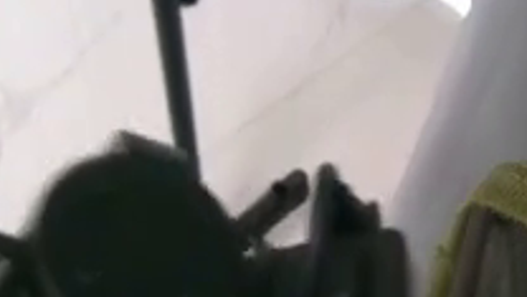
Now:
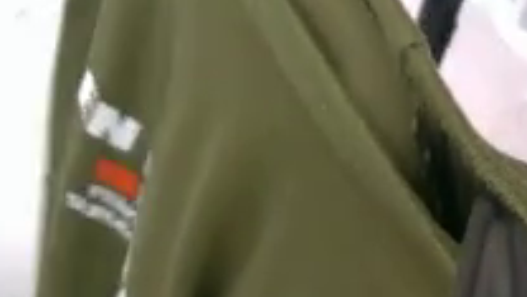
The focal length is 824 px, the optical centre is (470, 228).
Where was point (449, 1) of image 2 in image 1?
out of view
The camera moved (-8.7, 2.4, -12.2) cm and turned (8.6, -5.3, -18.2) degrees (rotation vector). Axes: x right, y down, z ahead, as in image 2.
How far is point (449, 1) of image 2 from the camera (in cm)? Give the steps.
Same point in image 1: out of view, so can't triangulate
Depth by eye ~ 85.1 cm
